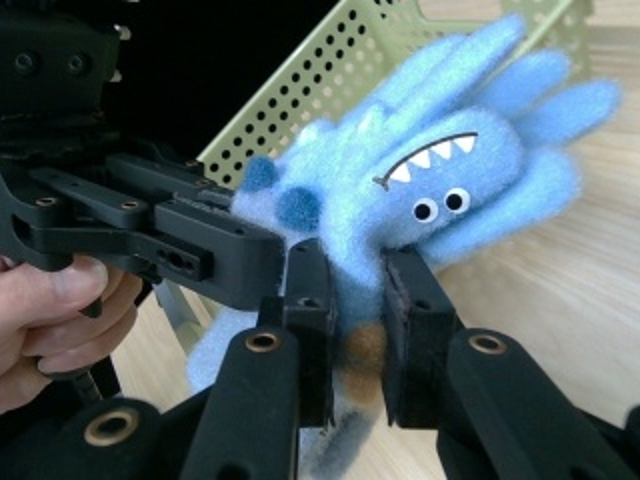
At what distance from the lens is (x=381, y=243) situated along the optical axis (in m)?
0.093

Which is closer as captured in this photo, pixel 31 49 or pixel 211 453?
pixel 211 453

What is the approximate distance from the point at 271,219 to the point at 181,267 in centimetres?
3.4

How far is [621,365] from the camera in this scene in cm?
19.7

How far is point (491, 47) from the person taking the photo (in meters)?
0.091

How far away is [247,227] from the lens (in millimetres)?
127

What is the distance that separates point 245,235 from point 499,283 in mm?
178

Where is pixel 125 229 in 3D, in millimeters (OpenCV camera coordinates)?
(-59, -3, 130)

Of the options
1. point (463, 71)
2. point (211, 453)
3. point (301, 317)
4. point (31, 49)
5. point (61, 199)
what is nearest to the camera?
point (211, 453)

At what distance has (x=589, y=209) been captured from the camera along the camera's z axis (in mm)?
244

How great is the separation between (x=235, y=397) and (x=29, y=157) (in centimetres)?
14.0

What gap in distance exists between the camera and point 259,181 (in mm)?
120

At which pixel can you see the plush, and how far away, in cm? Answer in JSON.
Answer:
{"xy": [465, 151], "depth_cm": 8.7}

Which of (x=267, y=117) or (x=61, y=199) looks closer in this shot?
(x=61, y=199)

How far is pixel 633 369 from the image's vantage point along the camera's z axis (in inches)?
7.62

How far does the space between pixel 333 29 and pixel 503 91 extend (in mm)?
320

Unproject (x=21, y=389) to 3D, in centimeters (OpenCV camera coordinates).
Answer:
(-13.3, 6.6, 18.8)

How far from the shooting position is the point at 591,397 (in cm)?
19.6
